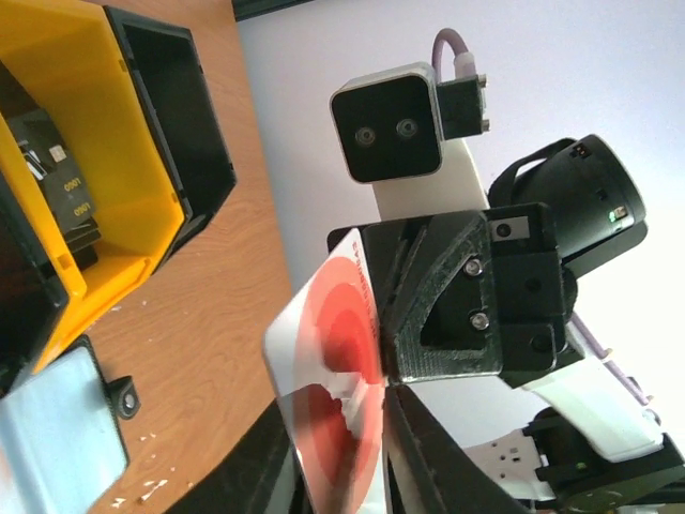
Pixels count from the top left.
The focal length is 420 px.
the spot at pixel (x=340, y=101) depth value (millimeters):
173
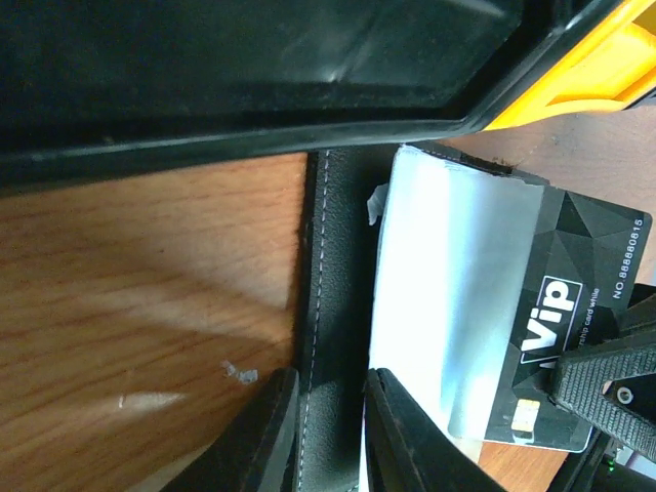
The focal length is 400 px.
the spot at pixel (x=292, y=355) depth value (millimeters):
98
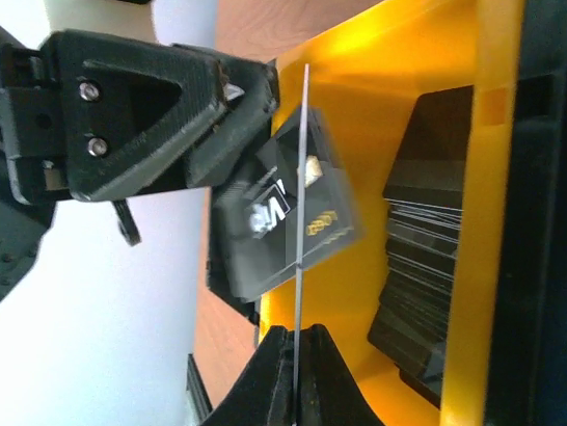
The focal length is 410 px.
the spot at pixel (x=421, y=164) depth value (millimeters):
175
